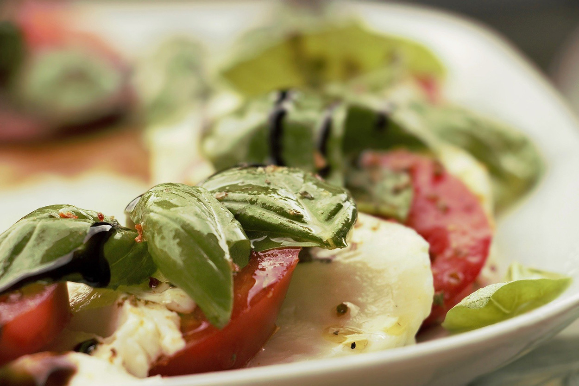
**How far away from the viewer does the white mozzarella cheese located at (355, 297) sit?**
Approx. 18.6 cm

**If you measured straight from the red tomato slice located at (443, 224) to the large basil leaf located at (327, 60) with a ruler, what would you get?**
Approx. 10.2 cm

**When you look at this picture and think about how far things are from the camera, which would you say is nearer, the red tomato slice located at (443, 224) or the small basil leaf located at (286, 204)?**
The small basil leaf

**i need the depth for the point at (575, 158)**
Approx. 24.6 cm

**Is the large basil leaf located at (327, 60) in front of the point at (35, 260), as seen from the camera? Yes or no?**
No

